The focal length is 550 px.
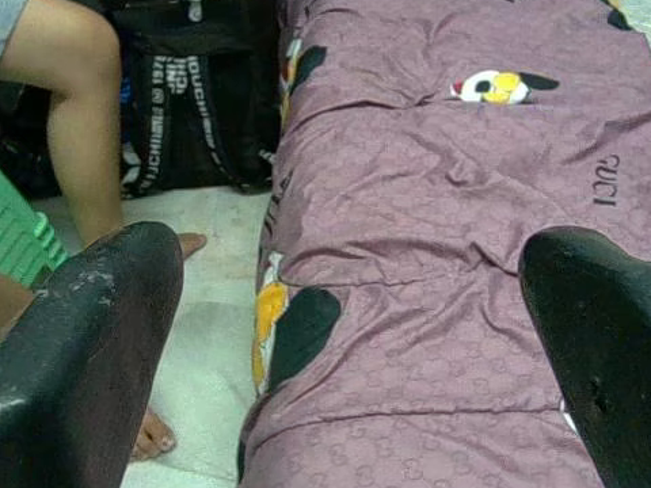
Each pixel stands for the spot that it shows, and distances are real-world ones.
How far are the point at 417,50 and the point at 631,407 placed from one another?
813 mm

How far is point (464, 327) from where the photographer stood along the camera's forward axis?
479 millimetres

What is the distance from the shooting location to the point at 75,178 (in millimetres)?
884

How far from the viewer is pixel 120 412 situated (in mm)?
73

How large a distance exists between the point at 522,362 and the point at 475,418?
66mm

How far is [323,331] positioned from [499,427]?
0.17 meters

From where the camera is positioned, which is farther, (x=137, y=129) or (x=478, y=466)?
(x=137, y=129)

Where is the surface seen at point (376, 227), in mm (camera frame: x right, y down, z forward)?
(51, -18, 563)

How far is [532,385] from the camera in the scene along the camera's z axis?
433mm

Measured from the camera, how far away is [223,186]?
1264 millimetres

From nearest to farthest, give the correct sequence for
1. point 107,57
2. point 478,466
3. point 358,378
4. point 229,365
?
1. point 478,466
2. point 358,378
3. point 107,57
4. point 229,365

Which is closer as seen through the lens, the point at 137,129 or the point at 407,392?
the point at 407,392

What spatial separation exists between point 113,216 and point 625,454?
0.97 metres

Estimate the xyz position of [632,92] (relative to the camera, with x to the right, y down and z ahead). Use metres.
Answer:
(0.388, -0.191, 0.690)

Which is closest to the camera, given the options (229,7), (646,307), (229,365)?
(646,307)

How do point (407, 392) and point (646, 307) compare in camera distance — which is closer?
point (646, 307)

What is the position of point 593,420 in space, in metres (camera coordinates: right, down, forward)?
(0.038, 0.025, 0.080)

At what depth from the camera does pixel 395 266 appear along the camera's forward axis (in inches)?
20.94

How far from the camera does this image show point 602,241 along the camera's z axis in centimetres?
9.0

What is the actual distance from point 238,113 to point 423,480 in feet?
2.99

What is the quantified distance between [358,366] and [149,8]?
2.958 feet

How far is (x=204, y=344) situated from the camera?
98.6cm

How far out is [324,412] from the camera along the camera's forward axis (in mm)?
441
